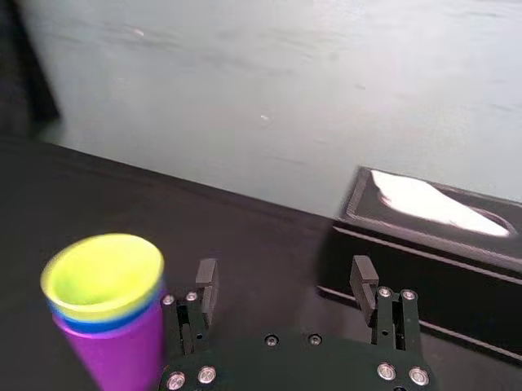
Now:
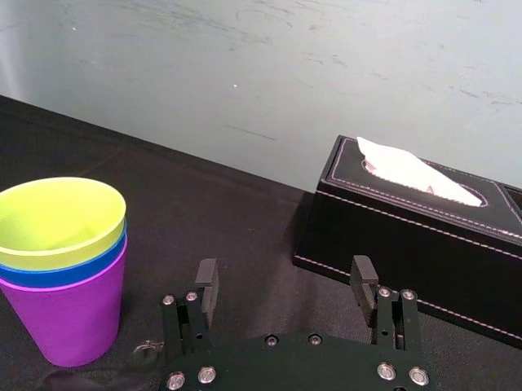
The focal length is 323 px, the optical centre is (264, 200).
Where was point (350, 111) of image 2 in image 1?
[375, 132]
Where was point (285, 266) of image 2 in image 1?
[310, 297]
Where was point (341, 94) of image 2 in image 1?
[365, 117]
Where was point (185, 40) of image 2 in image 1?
[214, 79]
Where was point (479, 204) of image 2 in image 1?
[504, 233]
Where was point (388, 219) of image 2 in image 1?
[405, 253]
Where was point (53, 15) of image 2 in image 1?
[100, 69]
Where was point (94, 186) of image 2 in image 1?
[134, 243]
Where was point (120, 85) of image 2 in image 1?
[158, 124]
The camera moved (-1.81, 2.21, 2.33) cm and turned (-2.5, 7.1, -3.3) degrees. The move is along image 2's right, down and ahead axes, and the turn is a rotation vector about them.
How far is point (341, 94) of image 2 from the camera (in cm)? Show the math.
Same point in image 1: (365, 117)
Lens distortion: small
Corrected for the turn = (365, 117) rotated by (2.5, -7.1, 3.3) degrees = (328, 109)
Parallax in y = 109 - 94 = 15 px
Pixels from centre = 109 - 200 = -91 px
Depth = (focal length × move down - pixels from centre × move ahead) / parallax = (323 × 2.21 - (-91) × 2.33) / 15 = (713.83 - (-212.03)) / 15 = 925.86 / 15 = 61.7 cm
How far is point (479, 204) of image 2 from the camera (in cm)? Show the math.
Same point in image 1: (504, 233)
Lens distortion: small
Corrected for the turn = (504, 233) rotated by (2.5, -7.1, 3.3) degrees = (444, 228)
Parallax in x = 444 - 479 = -35 px
Pixels from centre = 444 - 264 = 180 px
Depth = (focal length × move right - pixels from centre × move ahead) / parallax = (323 × (-1.81) - 180 × 2.33) / (-35) = (-584.63 - 419.4) / (-35) = -1004.03 / (-35) = 28.7 cm
